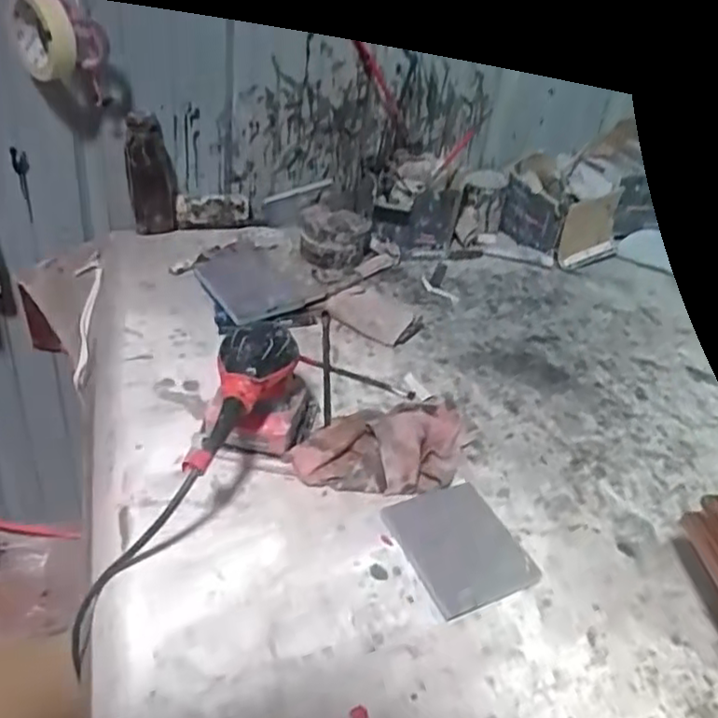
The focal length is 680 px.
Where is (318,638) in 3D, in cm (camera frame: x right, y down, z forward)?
(-3.3, 22.6, 55.2)

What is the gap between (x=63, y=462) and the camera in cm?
151.2

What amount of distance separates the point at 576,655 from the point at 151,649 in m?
0.343

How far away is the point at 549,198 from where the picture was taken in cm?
110.8

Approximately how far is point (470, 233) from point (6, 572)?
3.633 ft

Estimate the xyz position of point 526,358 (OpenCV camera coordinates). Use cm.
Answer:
(22.0, -0.1, 90.0)

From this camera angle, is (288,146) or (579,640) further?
(288,146)

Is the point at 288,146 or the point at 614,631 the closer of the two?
the point at 614,631

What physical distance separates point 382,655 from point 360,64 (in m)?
0.876

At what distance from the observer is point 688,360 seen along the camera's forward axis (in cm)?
94.0

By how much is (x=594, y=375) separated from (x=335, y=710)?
543mm

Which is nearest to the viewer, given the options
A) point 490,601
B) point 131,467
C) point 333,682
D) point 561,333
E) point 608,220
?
point 333,682

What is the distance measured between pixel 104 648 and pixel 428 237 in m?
0.799

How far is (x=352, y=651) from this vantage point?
553 mm

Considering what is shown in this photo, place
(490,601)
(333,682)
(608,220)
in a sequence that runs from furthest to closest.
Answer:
(608,220) → (490,601) → (333,682)

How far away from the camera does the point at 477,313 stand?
3.246ft

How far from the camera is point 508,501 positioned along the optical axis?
70.7 centimetres

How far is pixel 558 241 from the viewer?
112.0cm

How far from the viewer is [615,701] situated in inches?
21.15

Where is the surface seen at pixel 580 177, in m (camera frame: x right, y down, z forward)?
(0.383, -0.313, 1.182)

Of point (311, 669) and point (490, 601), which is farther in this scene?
point (490, 601)

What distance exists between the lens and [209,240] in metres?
1.108

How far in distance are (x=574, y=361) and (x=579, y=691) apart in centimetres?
45.6
